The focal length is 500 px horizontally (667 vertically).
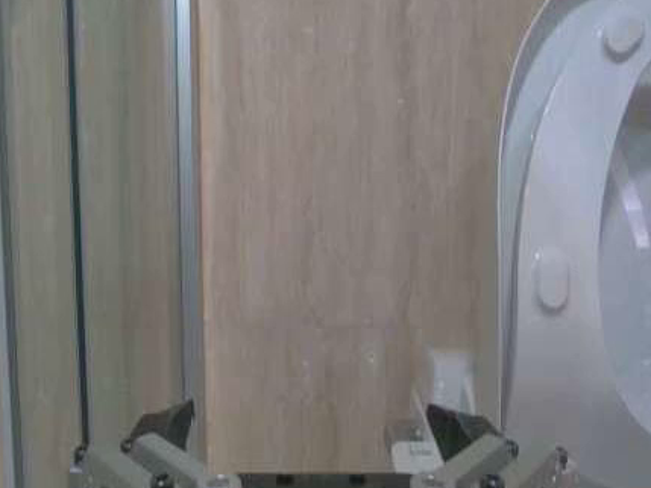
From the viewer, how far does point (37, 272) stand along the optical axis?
31.61 inches

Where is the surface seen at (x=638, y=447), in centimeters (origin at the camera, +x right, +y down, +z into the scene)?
(30.7, 15.2, 49.8)

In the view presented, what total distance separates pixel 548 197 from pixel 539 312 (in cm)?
9.0

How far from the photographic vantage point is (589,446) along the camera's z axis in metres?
0.499

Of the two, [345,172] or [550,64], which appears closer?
[550,64]

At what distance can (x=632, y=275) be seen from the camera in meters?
0.600

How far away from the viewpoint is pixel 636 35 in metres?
0.536

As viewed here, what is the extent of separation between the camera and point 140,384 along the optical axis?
66.4 centimetres

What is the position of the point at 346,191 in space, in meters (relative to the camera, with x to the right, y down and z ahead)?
(0.033, -0.067, 0.856)

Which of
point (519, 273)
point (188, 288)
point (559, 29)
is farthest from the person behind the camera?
point (188, 288)

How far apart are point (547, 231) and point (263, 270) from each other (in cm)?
47.6

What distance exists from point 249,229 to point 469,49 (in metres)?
0.443

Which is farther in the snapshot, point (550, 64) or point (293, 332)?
point (293, 332)

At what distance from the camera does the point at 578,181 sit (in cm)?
52.2

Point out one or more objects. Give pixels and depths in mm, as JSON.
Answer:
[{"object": "lid", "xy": [530, 88], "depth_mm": 565}]

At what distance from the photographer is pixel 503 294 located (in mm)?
517

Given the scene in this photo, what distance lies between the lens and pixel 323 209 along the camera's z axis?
2.803ft

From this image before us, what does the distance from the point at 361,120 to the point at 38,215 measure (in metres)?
0.574
